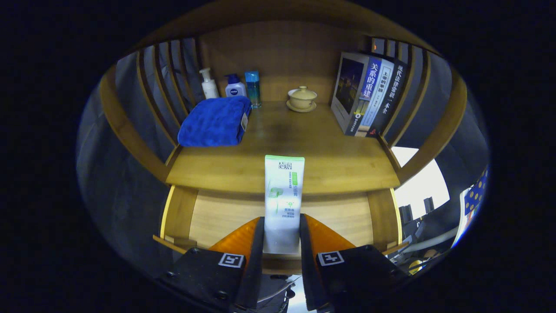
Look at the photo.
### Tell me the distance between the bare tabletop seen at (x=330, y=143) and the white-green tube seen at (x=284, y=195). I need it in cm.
26.0 centimeters.

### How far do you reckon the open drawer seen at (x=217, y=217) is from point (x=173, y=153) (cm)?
23.4 centimeters.

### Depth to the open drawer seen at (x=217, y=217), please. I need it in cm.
34.0 centimeters.

